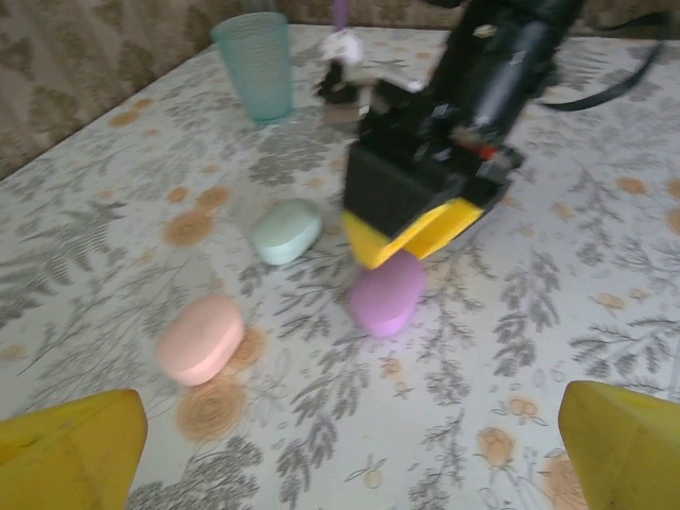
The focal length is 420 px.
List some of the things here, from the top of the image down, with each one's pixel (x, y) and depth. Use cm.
1. teal plastic cup: [254, 48], 40.4 cm
2. small figurine: [342, 107], 26.6 cm
3. mint green soap bar: [290, 227], 31.0 cm
4. pink soap bar: [207, 332], 25.3 cm

